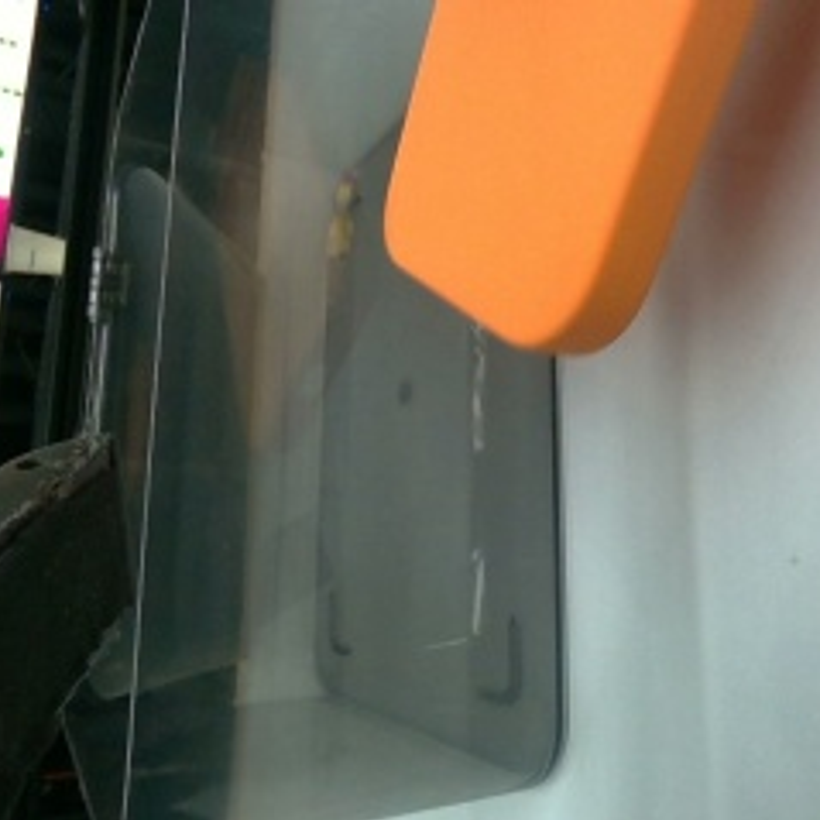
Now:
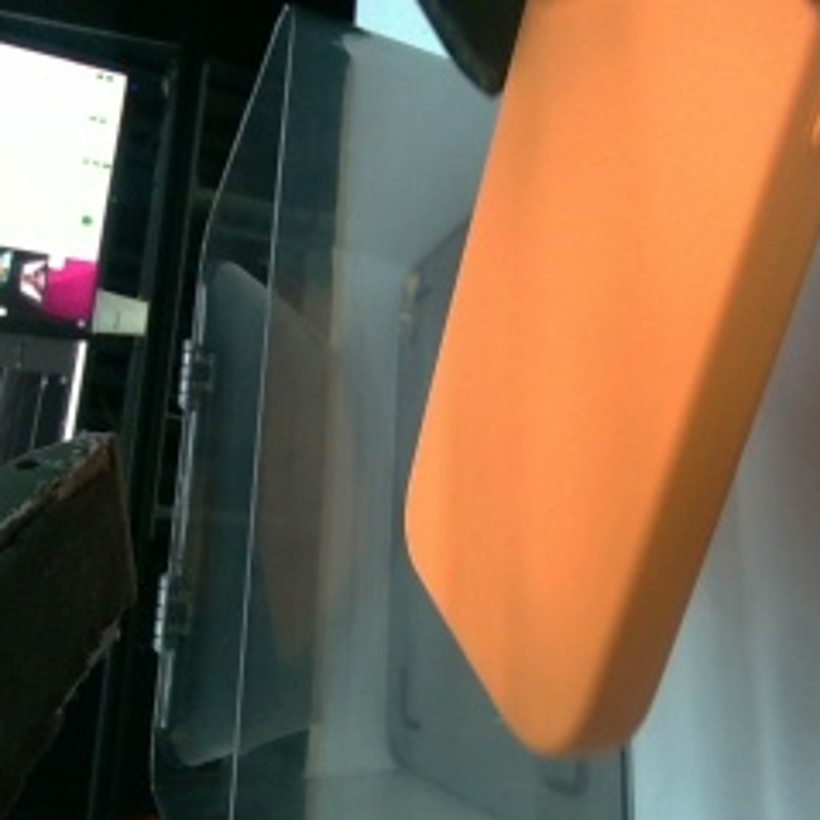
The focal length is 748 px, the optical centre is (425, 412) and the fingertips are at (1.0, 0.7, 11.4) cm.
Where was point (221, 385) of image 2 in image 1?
[136, 299]
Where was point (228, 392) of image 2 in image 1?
[143, 307]
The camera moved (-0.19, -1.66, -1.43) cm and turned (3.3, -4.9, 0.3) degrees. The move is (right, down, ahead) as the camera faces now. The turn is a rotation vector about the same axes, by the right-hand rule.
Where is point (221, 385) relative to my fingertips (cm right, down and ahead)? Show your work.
In image 1: (136, 299)
Lens distortion: small
With the camera's turn undone = (136, 299) rotated by (-3.3, 4.9, -0.3) degrees = (209, 347)
Shift in y = 347 − 385 = -38 px
Pixels from centre = 347 − 412 = -65 px
Depth = (focal length × move down − pixels from centre × move ahead) ÷ shift = (748 × (-1.66) − (-65) × (-1.43)) ÷ (-38) = (-1241.68 − 92.95) ÷ (-38) = -1334.63 ÷ (-38) = 35.1 cm
Right of the camera = (x − centre x) × depth ÷ focal length = (221 − 425) × 35.1 ÷ 748 = -9.6 cm
Down from the camera = (y − centre y) × depth ÷ focal length = (385 − 412) × 35.1 ÷ 748 = -1.3 cm
From the fingertips = (right, down, depth) − fingertips = (-9.6, -1.3, 35.1) − (1.0, 0.7, 11.4) = (-10.6, -2.0, 23.7) cm
Between the fingers? no
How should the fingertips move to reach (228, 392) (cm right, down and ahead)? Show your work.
In image 1: (143, 307)
Lens distortion: small
With the camera's turn undone = (143, 307) rotated by (-3.3, 4.9, -0.3) degrees = (215, 354)
Shift in y = 354 − 392 = -38 px
Pixels from centre = 354 − 412 = -58 px
Depth = (focal length × move down − pixels from centre × move ahead) ÷ shift = (748 × (-1.66) − (-58) × (-1.43)) ÷ (-38) = (-1241.68 − 82.94) ÷ (-38) = -1324.62 ÷ (-38) = 34.9 cm
Right of the camera = (x − centre x) × depth ÷ focal length = (228 − 425) × 34.9 ÷ 748 = -9.2 cm
Down from the camera = (y − centre y) × depth ÷ focal length = (392 − 412) × 34.9 ÷ 748 = -0.9 cm
From the fingertips = (right, down, depth) − fingertips = (-9.2, -0.9, 34.9) − (1.0, 0.7, 11.4) = (-10.2, -1.6, 23.5) cm
Between the fingers? no
